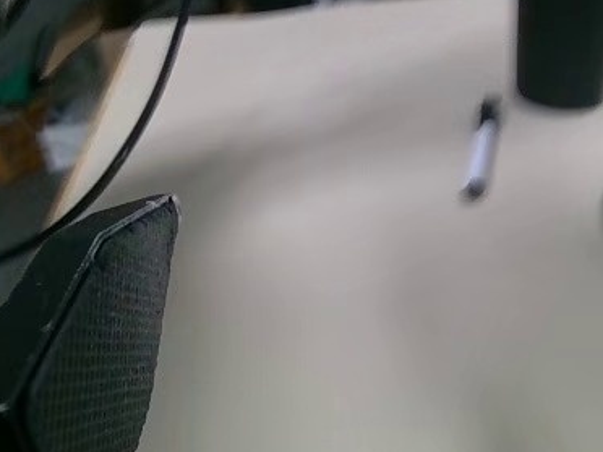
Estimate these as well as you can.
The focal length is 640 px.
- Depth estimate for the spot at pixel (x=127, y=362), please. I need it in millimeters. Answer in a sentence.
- The spot at pixel (x=127, y=362) has a depth from the camera of 80 mm.
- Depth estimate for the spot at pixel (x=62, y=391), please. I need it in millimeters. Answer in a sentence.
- The spot at pixel (x=62, y=391) has a depth from the camera of 64 mm.
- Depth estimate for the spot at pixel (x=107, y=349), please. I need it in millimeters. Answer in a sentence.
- The spot at pixel (x=107, y=349) has a depth from the camera of 74 mm.
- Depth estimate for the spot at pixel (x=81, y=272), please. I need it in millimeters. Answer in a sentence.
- The spot at pixel (x=81, y=272) has a depth from the camera of 70 mm.
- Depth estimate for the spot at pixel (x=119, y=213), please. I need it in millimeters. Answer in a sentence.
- The spot at pixel (x=119, y=213) has a depth from the camera of 86 mm.
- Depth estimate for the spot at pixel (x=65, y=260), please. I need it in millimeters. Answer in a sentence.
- The spot at pixel (x=65, y=260) has a depth from the camera of 73 mm.
